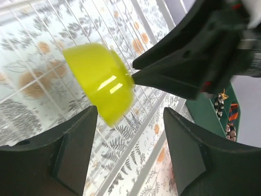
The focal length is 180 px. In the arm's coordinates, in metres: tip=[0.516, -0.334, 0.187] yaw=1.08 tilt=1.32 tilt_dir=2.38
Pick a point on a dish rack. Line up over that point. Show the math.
Dish rack: pixel (36, 6)
Spot straight below the gripper: (99, 116)
Gap right in the picture ≈ -0.052 m
Gap up in the picture ≈ 0.178 m
Picture right, in the arm's axes = (cos(yaw), sin(yaw)) = (cos(1.08), sin(1.08)) = (0.471, 0.882)
Picture up, in the arm's axes = (-sin(yaw), cos(yaw)) = (-0.882, 0.471)
Move = gap right × picture right + gap up × picture up = -0.052 × (0.471, 0.882) + 0.178 × (-0.882, 0.471) = (-0.181, 0.038) m
New position = tip + move = (0.516, -0.334) + (-0.181, 0.038) = (0.335, -0.296) m
Length of the move = √((-0.181)² + 0.038²) = 0.185 m
Lined up to begin with (within 0.02 m)? 0.185 ≥ 0.02, so no
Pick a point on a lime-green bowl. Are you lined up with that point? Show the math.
Lime-green bowl: pixel (101, 81)
Spot straight below the gripper: (99, 116)
Gap right in the picture ≈ -0.006 m
Gap up in the picture ≈ 0.033 m
Picture right, in the arm's axes = (cos(yaw), sin(yaw)) = (cos(1.08), sin(1.08)) = (0.471, 0.882)
Picture up, in the arm's axes = (-sin(yaw), cos(yaw)) = (-0.882, 0.471)
Move = gap right × picture right + gap up × picture up = -0.006 × (0.471, 0.882) + 0.033 × (-0.882, 0.471) = (-0.032, 0.010) m
New position = tip + move = (0.516, -0.334) + (-0.032, 0.010) = (0.484, -0.324) m
Length of the move = √((-0.032)² + 0.010²) = 0.034 m
Lined up (within 0.02 m)? 0.034 ≥ 0.02, so no
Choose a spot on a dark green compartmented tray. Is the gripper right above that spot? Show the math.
Dark green compartmented tray: pixel (214, 114)
Spot straight below the gripper: (99, 116)
Gap right in the picture ≈ 0.434 m
Gap up in the picture ≈ 0.064 m
Picture right, in the arm's axes = (cos(yaw), sin(yaw)) = (cos(1.08), sin(1.08)) = (0.471, 0.882)
Picture up, in the arm's axes = (-sin(yaw), cos(yaw)) = (-0.882, 0.471)
Move = gap right × picture right + gap up × picture up = 0.434 × (0.471, 0.882) + 0.064 × (-0.882, 0.471) = (0.148, 0.413) m
New position = tip + move = (0.516, -0.334) + (0.148, 0.413) = (0.664, 0.079) m
Length of the move = √(0.148² + 0.413²) = 0.439 m
Lined up (within 0.02 m)? 0.439 ≥ 0.02, so no
